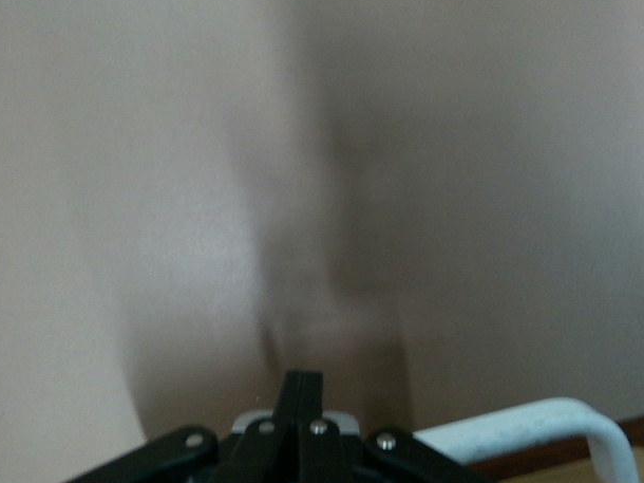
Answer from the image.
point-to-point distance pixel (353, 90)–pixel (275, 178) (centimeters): 7.2
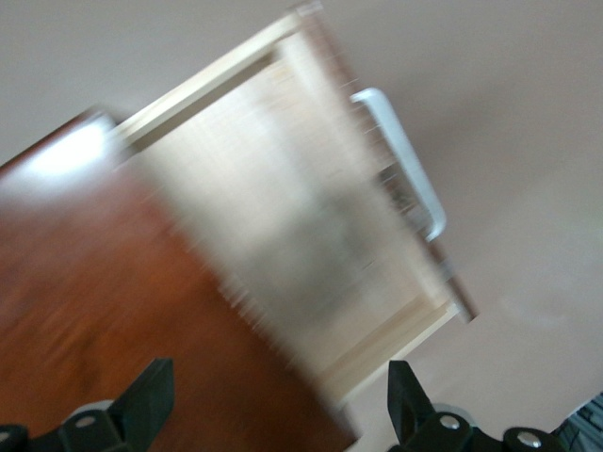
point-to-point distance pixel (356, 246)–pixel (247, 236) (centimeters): 11.6
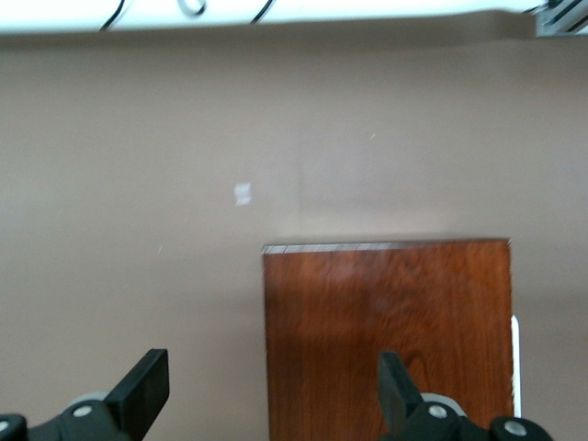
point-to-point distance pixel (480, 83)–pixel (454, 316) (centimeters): 40.6
